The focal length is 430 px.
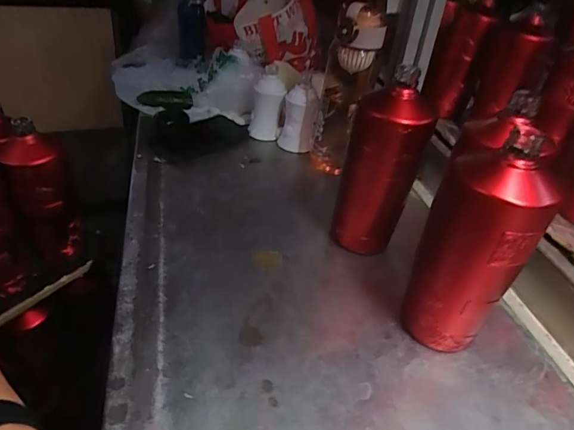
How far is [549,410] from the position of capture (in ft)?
1.33

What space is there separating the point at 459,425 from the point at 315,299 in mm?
171

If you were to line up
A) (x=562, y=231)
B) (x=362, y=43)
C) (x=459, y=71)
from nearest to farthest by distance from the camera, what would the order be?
(x=562, y=231), (x=362, y=43), (x=459, y=71)

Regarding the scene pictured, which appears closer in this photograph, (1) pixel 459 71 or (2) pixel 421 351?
(2) pixel 421 351

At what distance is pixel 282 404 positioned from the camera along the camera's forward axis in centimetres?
36.7

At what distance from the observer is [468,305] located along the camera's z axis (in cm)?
40.2

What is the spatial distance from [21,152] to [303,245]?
0.38 m

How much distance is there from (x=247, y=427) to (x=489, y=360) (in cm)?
25.2

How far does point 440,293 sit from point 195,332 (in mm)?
236

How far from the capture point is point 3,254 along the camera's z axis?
1.729 ft

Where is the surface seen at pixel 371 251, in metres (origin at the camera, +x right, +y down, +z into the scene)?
(0.106, 0.046, 0.555)

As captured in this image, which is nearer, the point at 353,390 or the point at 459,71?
the point at 353,390

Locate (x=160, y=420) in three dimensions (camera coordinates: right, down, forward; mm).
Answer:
(-102, 165, 341)

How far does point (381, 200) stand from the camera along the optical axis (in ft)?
1.67

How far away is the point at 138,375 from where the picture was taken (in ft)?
1.20

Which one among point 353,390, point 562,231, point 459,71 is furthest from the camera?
point 459,71

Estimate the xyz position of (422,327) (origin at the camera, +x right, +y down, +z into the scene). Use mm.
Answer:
(132, 111, 434)

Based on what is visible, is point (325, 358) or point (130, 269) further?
point (130, 269)

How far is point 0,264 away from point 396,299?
1.614 feet

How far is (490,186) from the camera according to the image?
1.195 ft

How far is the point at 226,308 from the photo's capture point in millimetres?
447

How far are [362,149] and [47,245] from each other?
46.7cm

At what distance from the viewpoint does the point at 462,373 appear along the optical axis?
42.3 cm
